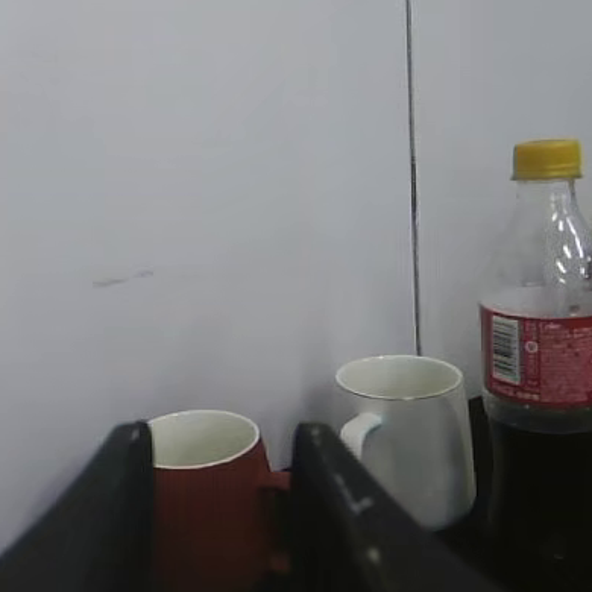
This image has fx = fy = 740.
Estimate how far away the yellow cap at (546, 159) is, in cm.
35.1
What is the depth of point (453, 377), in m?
0.479
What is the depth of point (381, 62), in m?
0.556
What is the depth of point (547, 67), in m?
0.647
